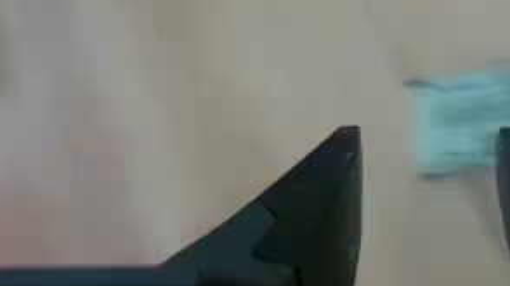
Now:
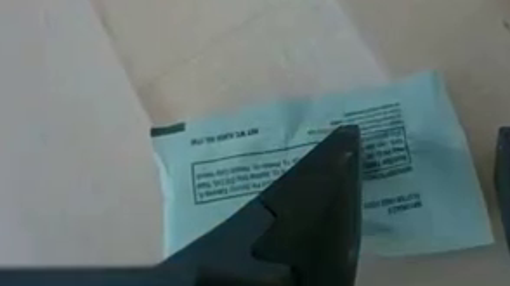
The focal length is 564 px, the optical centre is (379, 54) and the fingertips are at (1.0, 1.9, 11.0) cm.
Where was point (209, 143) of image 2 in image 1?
[442, 93]
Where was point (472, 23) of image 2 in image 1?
out of view
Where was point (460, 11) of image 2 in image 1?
out of view
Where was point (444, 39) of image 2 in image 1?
out of view
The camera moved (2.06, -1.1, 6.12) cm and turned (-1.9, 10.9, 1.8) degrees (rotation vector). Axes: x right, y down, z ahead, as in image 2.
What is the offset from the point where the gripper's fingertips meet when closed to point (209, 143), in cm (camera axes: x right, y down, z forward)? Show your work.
Same point in image 1: (442, 93)
Lens distortion: small
Corrected for the turn = (442, 93) rotated by (1.9, -10.9, -1.8) degrees = (335, 74)
Disparity in x = 335 − 209 = 126 px
Pixels from centre = 335 − 379 = -44 px
Depth = (focal length × move right − pixels from centre × move ahead) ÷ disparity = (564 × 2.06 − (-44) × 6.12) ÷ 126 = (1161.84 − (-269.28)) ÷ 126 = 1431.12 ÷ 126 = 11.4 cm
Right of the camera = (x − centre x) × depth ÷ focal length = (209 − 379) × 11.4 ÷ 564 = -3.4 cm
Down from the camera = (y − centre y) × depth ÷ focal length = (143 − 54) × 11.4 ÷ 564 = 1.8 cm
Offset = (right, down, depth) − fingertips = (-3.4, 1.8, 11.4) − (1.0, 1.9, 11.0) = (-4.4, -0.1, 0.4) cm
If I closed now, would that point be between the fingertips? maybe
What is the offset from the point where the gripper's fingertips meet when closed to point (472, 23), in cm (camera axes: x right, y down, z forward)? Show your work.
Same point in image 1: out of view, so can't triangulate
Depth by eye ≈ 11.7 cm
Right of the camera = (x − centre x) × depth ÷ focal length = (472 − 379) × 11.7 ÷ 564 = 1.9 cm
Down from the camera = (y − centre y) × depth ÷ focal length = (23 − 54) × 11.7 ÷ 564 = -0.6 cm
Offset = (right, down, depth) − fingertips = (1.9, -0.6, 11.7) − (1.0, 1.9, 11.0) = (0.9, -2.5, 0.7) cm
If I closed now, would that point be between the fingertips? no
